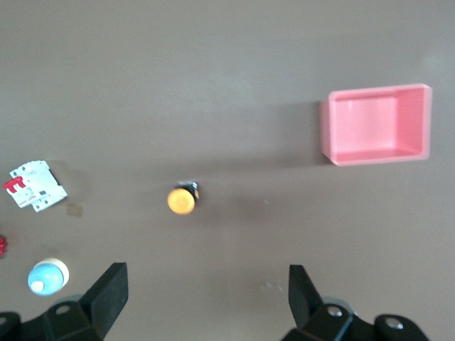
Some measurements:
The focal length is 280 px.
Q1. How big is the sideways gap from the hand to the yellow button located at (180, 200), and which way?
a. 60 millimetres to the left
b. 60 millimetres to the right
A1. a. 60 millimetres to the left

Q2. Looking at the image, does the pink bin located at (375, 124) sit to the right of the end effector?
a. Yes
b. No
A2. a. Yes

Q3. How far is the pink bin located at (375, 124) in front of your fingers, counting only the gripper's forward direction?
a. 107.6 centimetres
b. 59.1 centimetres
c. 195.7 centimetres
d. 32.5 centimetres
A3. d. 32.5 centimetres

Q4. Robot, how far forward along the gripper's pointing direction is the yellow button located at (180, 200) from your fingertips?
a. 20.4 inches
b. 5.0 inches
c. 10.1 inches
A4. c. 10.1 inches

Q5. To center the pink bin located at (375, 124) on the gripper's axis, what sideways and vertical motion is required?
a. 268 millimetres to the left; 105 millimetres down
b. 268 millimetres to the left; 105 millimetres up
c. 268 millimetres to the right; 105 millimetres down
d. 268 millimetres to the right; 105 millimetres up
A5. d. 268 millimetres to the right; 105 millimetres up

